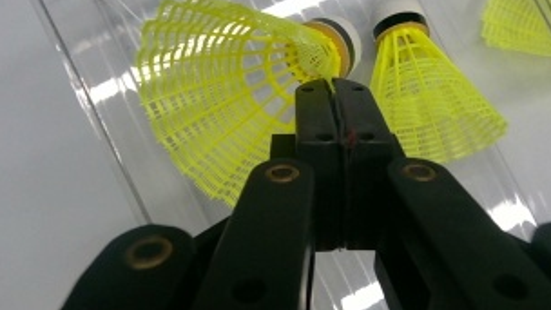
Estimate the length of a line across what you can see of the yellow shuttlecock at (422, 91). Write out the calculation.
True span ~ 7.4 cm
Edge pixels: (376, 29), (468, 154)
Span in pixels = sqrt((468 - 376)**2 + (154 - 29)**2) = 155 px
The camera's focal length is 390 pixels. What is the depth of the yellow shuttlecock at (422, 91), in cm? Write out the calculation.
Depth = focal length * true span / span in pixels = 390 * 7.4 / 155 = 18.6 cm
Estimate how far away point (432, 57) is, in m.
0.17
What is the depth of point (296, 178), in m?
0.08
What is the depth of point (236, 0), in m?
0.20
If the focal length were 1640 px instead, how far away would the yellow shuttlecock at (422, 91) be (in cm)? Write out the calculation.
Depth = focal length * true span / span in pixels = 1640 * 7.4 / 155 = 78.3 cm
